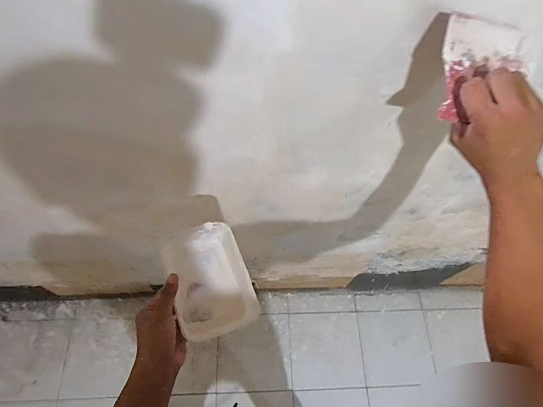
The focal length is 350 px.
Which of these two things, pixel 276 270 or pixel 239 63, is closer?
pixel 239 63

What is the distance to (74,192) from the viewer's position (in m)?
0.659

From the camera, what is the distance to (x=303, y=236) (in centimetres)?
96.7

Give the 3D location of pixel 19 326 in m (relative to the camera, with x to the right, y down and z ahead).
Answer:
(-0.996, 0.488, 1.349)

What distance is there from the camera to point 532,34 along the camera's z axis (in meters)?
0.412

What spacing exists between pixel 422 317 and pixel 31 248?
1449 millimetres

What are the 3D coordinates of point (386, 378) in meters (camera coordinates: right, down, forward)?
(0.462, 0.702, 1.339)

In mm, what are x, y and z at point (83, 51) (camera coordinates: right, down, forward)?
(-227, -182, 434)

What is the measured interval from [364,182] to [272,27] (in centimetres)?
39.1

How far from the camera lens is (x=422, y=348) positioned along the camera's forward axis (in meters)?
1.385

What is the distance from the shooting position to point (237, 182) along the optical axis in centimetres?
68.8

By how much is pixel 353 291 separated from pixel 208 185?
3.463 feet

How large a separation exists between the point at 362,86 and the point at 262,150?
19.1 centimetres

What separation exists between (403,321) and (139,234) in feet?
3.748

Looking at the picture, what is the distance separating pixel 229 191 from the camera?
28.09 inches

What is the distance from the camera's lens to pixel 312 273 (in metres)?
1.261

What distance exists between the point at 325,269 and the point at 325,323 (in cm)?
35.9

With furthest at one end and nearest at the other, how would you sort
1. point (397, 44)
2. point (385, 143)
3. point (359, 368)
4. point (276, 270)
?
point (359, 368) > point (276, 270) > point (385, 143) > point (397, 44)

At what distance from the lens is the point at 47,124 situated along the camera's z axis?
0.503 m

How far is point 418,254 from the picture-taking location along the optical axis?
1128 mm

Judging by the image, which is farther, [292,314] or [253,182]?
[292,314]

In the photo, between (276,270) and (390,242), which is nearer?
(390,242)

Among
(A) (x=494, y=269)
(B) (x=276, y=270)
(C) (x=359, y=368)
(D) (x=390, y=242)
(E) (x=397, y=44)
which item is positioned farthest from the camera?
(C) (x=359, y=368)
